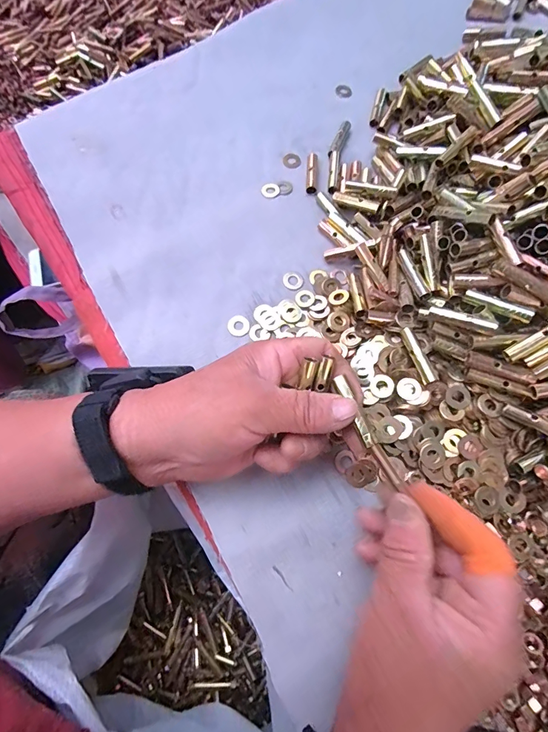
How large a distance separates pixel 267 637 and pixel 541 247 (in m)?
0.310

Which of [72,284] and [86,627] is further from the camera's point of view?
[86,627]

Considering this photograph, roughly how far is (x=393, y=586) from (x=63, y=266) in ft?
1.098

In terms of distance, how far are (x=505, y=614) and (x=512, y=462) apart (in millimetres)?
118

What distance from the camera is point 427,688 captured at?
0.167m

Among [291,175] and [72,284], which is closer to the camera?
[72,284]

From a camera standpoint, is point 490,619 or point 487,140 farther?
point 487,140

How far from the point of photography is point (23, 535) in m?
0.301

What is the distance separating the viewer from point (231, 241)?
0.332 metres

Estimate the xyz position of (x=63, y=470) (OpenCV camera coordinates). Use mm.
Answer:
(-121, 60, 222)

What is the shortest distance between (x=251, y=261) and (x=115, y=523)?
0.249 m

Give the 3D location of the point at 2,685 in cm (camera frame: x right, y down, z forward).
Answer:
(-17.4, 20.4, 24.8)

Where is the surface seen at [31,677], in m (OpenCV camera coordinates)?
(-0.177, 0.228, 0.283)

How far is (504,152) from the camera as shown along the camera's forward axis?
0.299m

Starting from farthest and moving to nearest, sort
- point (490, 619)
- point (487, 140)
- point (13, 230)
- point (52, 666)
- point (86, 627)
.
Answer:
point (13, 230)
point (86, 627)
point (487, 140)
point (52, 666)
point (490, 619)

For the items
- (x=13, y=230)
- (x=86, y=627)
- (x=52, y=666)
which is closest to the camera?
(x=52, y=666)

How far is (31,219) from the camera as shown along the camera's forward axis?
339mm

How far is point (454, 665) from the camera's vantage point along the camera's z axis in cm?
16.6

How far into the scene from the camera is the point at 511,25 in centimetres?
43.9

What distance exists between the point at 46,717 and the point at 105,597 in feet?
0.396

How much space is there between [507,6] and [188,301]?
0.511m

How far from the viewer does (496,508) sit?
0.256m

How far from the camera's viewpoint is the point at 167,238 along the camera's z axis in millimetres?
328
